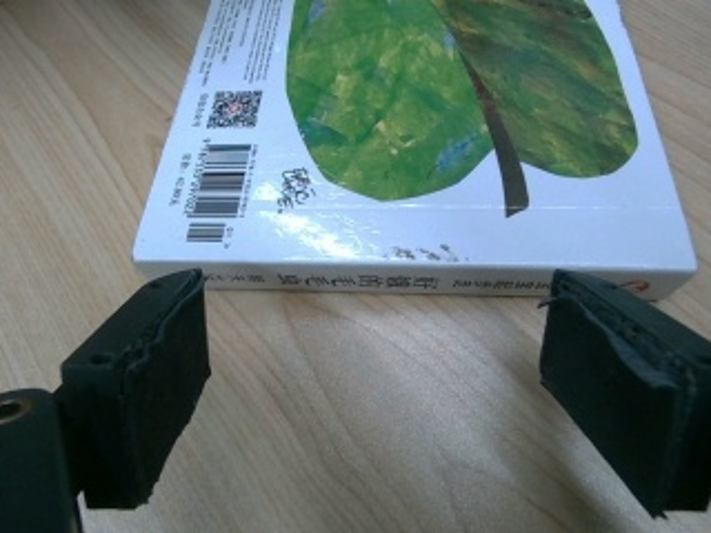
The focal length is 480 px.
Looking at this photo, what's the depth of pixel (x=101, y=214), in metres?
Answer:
0.143 m
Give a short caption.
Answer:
Gripper approaching a picture book on a table
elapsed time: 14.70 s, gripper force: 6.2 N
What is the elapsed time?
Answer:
The elapsed time is 14.70 s.
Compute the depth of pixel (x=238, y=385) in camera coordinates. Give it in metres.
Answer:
0.118 m
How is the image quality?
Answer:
The image is slightly soft and grainy, with a bright patch of glare.
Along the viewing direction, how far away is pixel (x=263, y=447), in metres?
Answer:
0.111 m
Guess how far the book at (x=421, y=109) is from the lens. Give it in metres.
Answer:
0.129 m
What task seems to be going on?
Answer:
Possibly picking up a book
